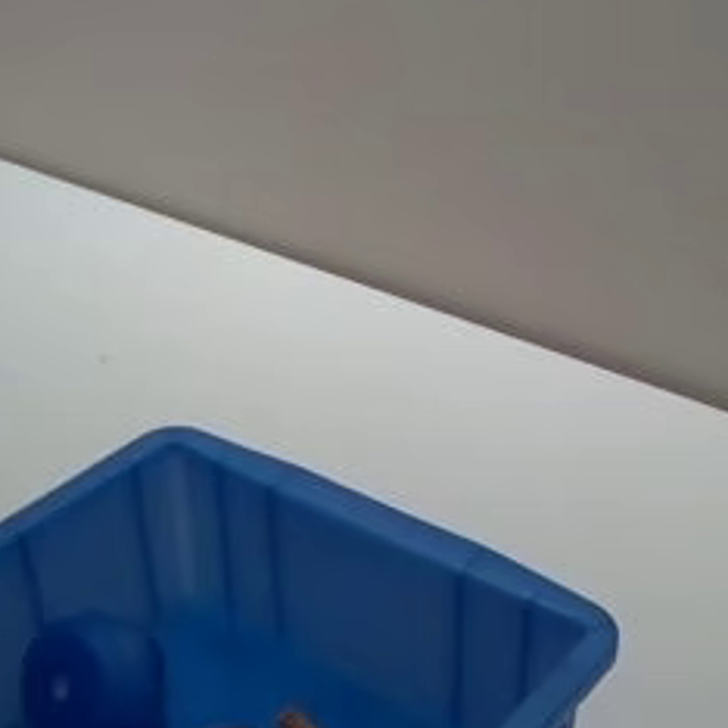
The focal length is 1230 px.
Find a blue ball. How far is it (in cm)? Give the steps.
Position in the image: (91, 692)
Opposite edges: (20, 700), (163, 700)
Size in pixels = 163 - 20 = 143 px
Physical size ≈ 4.2 cm
Depth = focal length · physical size / size in pixels = 1230 · 4.2 / 143 = 36.1 cm
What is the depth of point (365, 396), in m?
0.574
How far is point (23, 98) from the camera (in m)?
0.760
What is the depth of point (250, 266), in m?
0.680
